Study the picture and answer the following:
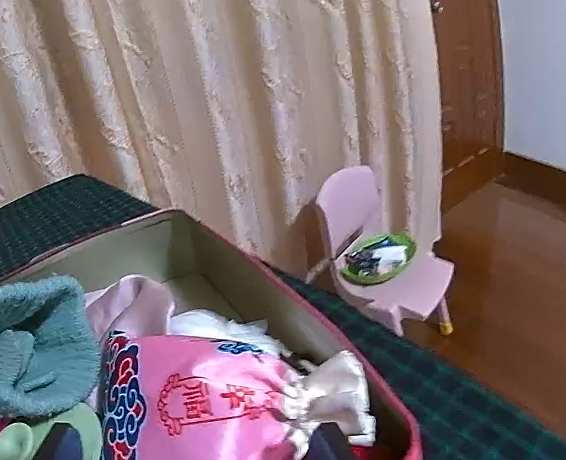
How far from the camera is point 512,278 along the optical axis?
1539 mm

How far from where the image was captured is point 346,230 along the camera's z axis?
44.48 inches

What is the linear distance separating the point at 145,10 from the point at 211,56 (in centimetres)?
15.8

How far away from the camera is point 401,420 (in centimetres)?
12.8

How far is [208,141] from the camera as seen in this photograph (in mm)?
871

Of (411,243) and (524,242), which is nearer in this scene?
(411,243)

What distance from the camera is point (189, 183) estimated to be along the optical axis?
88.9 cm

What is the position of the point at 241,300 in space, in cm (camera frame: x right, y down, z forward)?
(-2.6, 4.3, 26.4)

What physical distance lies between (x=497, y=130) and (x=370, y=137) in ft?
4.543

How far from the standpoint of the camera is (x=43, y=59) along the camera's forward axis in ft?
2.132

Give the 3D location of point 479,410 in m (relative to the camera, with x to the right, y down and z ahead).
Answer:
(0.103, 0.084, 0.190)

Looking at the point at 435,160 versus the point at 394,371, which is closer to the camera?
the point at 394,371

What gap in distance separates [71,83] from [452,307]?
1.305m

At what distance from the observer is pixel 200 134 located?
0.864 metres

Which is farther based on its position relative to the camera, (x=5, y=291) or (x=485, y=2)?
(x=485, y=2)

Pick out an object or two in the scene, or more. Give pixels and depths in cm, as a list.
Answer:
- pink pouch (196, 420): 12.1 cm

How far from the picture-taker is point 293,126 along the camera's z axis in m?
1.047

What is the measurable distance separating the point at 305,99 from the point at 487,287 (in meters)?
0.972
